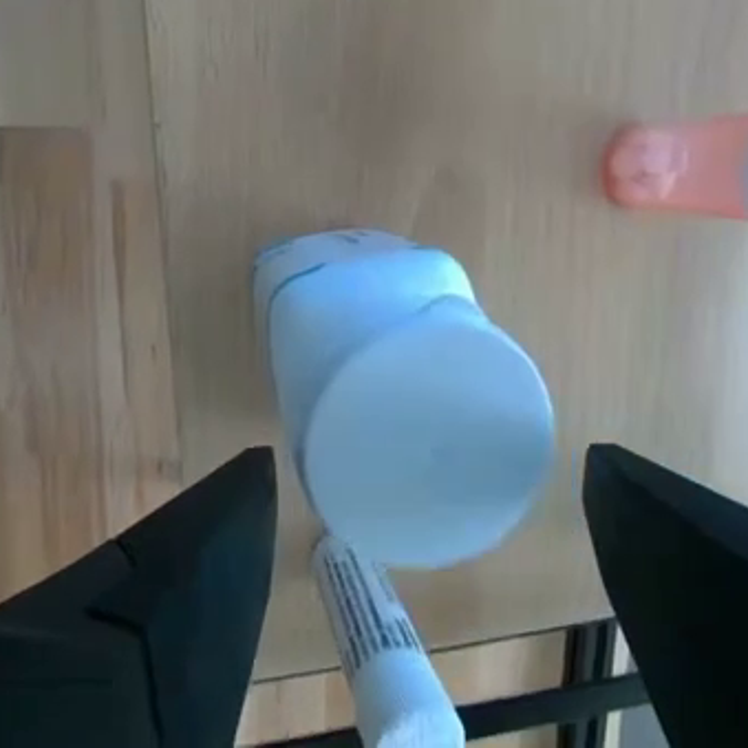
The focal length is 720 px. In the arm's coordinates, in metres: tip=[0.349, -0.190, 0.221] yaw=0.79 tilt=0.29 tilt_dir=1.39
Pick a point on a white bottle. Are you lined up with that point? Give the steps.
White bottle: pixel (404, 431)
Going straight down, the gripper lands at: (444, 474)
Error right in the image: about -0.008 m
Error up in the image: about 0.009 m
Image right, in the arm's axes = (cos(yaw), sin(yaw)) = (cos(0.79), sin(0.79)) = (0.704, 0.710)
Image up, in the arm's axes = (-sin(yaw), cos(yaw)) = (-0.710, 0.704)
Move = error right * image right + error up * image up = -0.008 * (0.704, 0.710) + 0.009 * (-0.710, 0.704) = (-0.012, 0.001) m
New position = tip + move = (0.349, -0.190) + (-0.012, 0.001) = (0.337, -0.189) m
Length of the move = sqrt((-0.012)^2 + 0.001^2) = 0.012 m
Lined up (within 0.02 m)? 0.012 < 0.02, so yes
